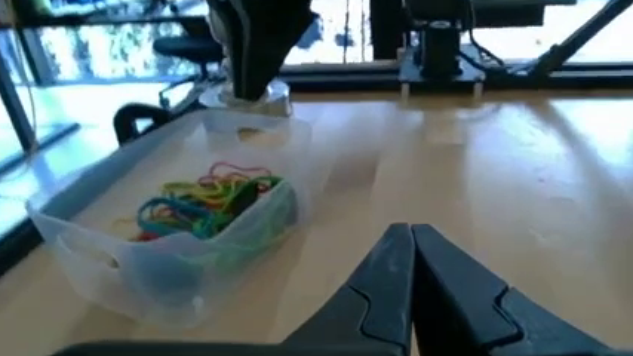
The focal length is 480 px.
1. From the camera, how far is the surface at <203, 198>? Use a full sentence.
In this image, the depth of the surface at <203, 198> is roughly 41.4 centimeters.
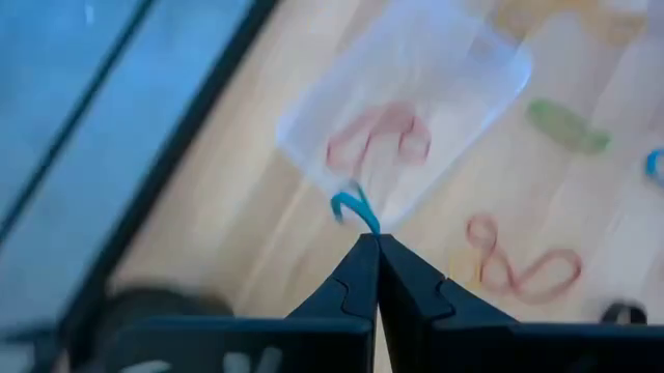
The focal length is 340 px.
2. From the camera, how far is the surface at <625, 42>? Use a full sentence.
In this image, the depth of the surface at <625, 42> is roughly 34.0 centimeters.
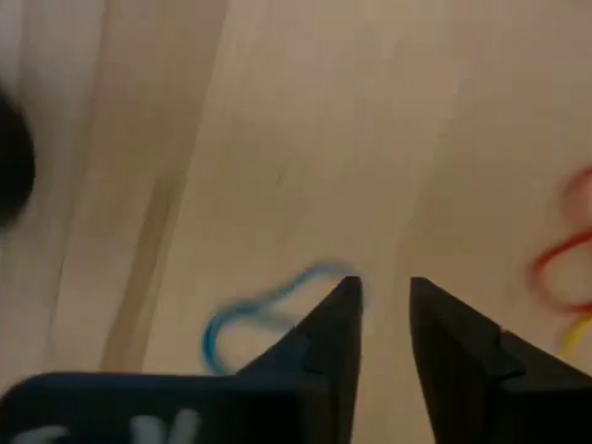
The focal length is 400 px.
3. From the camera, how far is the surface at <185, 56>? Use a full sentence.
In this image, the depth of the surface at <185, 56> is roughly 15.7 centimeters.
